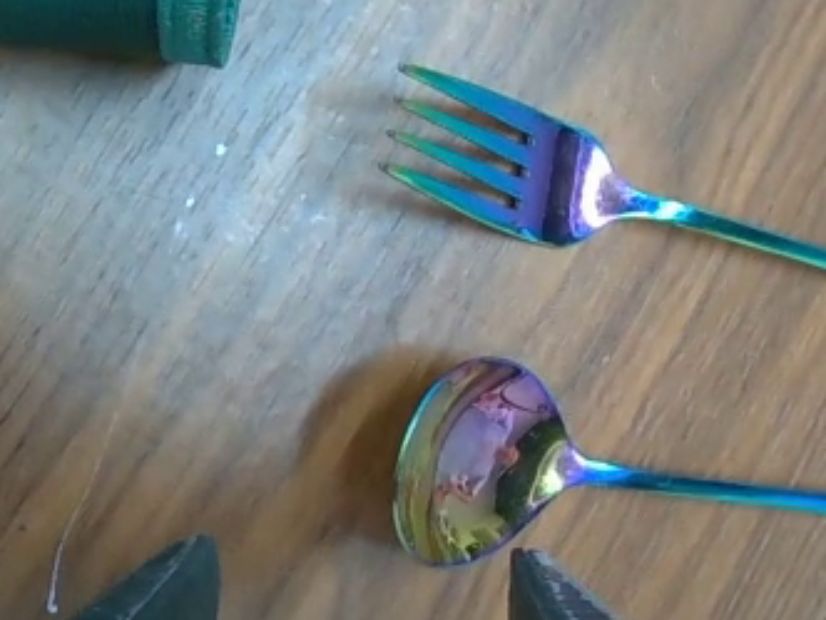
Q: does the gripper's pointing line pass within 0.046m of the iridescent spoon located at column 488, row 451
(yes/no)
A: yes
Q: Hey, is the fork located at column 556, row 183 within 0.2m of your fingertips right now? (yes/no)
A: yes
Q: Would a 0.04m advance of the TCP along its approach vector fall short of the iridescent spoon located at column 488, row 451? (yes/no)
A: no
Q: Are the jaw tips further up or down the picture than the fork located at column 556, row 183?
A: down
